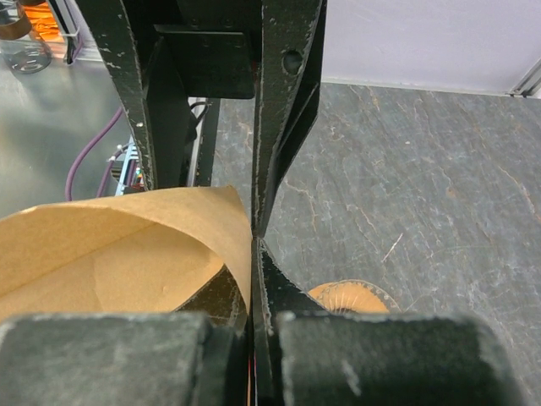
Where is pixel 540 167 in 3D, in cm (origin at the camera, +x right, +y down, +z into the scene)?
(52.9, -7.0, 72.9)

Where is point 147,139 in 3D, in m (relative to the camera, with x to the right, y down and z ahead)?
(-0.053, -0.027, 0.156)

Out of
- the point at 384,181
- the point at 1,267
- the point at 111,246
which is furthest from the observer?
the point at 384,181

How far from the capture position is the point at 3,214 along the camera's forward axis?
0.572 meters

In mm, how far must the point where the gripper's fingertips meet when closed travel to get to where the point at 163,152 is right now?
63

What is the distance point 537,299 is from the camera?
59.6 centimetres

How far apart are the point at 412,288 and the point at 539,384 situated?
212 millimetres

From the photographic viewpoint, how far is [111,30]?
0.136 meters

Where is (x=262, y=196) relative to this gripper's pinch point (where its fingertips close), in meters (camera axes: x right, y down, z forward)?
(0.004, -0.021, 0.010)

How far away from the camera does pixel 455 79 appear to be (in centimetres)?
84.7

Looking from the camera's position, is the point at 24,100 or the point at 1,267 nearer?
the point at 1,267

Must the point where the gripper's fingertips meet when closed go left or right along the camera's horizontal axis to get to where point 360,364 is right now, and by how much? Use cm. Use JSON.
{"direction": "right", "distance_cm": 1.6}

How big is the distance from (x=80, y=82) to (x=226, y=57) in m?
0.683

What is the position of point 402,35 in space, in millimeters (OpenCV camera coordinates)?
(272, -346, 758)

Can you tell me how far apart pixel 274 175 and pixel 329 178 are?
51.8cm

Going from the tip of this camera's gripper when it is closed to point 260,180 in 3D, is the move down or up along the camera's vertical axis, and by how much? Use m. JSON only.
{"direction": "up", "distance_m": 0.027}

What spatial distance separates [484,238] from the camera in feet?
2.103

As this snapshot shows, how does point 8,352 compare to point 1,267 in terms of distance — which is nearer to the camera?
point 8,352

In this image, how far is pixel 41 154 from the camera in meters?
0.633

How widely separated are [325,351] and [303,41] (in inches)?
4.73

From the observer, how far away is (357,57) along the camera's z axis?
31.74 inches

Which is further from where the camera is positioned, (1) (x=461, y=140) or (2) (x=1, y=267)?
(1) (x=461, y=140)

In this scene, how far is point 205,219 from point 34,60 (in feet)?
2.598

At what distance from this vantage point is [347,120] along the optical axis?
741 millimetres

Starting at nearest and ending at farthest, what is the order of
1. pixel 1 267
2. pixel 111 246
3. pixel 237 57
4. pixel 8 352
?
pixel 8 352 → pixel 1 267 → pixel 111 246 → pixel 237 57

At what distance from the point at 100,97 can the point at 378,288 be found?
24.60 inches

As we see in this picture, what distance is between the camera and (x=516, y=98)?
2.680 feet
